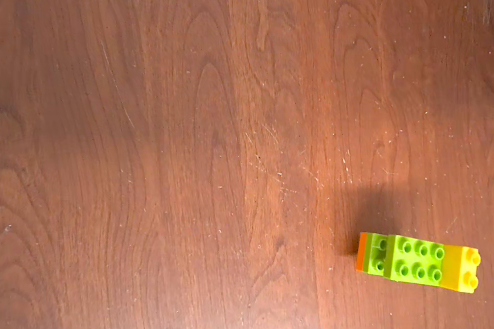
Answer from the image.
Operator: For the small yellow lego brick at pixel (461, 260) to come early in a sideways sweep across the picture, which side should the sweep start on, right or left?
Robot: right
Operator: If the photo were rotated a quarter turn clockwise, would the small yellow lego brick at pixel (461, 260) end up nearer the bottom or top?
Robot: bottom
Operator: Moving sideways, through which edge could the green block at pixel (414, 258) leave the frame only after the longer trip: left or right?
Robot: left
